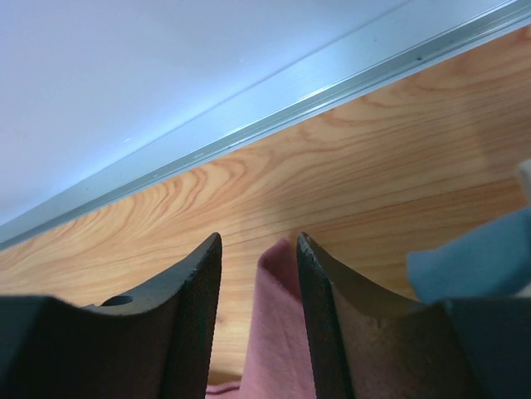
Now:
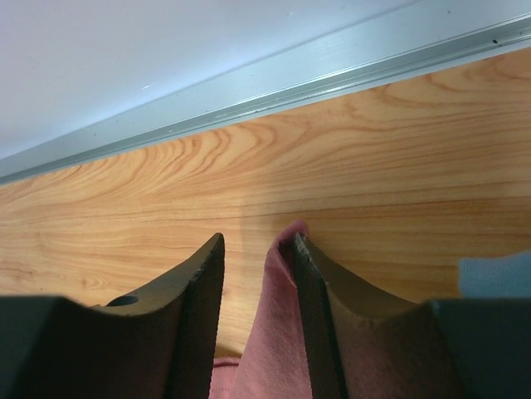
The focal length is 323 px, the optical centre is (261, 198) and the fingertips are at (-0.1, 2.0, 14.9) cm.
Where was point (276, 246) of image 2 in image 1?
[263, 265]
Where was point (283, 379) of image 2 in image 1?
[283, 395]
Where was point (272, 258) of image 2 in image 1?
[261, 276]
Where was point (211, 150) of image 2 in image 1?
[191, 188]
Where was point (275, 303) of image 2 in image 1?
[265, 325]
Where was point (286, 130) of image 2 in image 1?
[253, 161]
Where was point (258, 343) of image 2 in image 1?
[254, 364]
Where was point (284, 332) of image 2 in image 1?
[276, 351]
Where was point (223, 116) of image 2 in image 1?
[200, 156]
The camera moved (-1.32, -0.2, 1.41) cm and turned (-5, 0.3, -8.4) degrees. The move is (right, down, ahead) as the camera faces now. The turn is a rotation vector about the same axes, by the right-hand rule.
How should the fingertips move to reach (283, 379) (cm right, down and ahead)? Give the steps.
Same point in image 1: (283, 395)
Lens distortion: small
With the camera's turn undone = (283, 395) rotated by (5, -0.3, 8.4) degrees = (255, 359)
Shift in x = 255 − 283 = -28 px
Pixels from centre = 255 − 261 = -6 px
Depth = (focal length × move right − pixels from centre × move ahead) ÷ shift = (323 × (-1.32) − (-6) × 1.41) ÷ (-28) = (-426.36 − (-8.46)) ÷ (-28) = -417.9 ÷ (-28) = 14.9 cm
Right of the camera ≈ 1.0 cm
Down from the camera ≈ 8.5 cm
From the fingertips = (right, down, depth) − fingertips = (1.0, 8.5, 14.9) − (-0.1, 2.0, 14.9) = (1.1, 6.5, 0.0) cm
Between the fingers? no
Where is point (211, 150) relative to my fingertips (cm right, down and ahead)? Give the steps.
Same point in image 1: (191, 188)
Lens distortion: small
With the camera's turn undone = (191, 188) rotated by (5, -0.3, 8.4) degrees = (193, 149)
Shift in x = 193 − 211 = -18 px
Pixels from centre = 193 − 261 = -68 px
Depth = (focal length × move right − pixels from centre × move ahead) ÷ shift = (323 × (-1.32) − (-68) × 1.41) ÷ (-18) = (-426.36 − (-95.88)) ÷ (-18) = -330.48 ÷ (-18) = 18.4 cm
Right of the camera = (x − centre x) × depth ÷ focal length = (211 − 261) × 18.4 ÷ 323 = -2.8 cm
Down from the camera = (y − centre y) × depth ÷ focal length = (150 − 198) × 18.4 ÷ 323 = -2.7 cm
From the fingertips = (right, down, depth) − fingertips = (-2.8, -2.7, 18.4) − (-0.1, 2.0, 14.9) = (-2.7, -4.7, 3.5) cm
Between the fingers? no
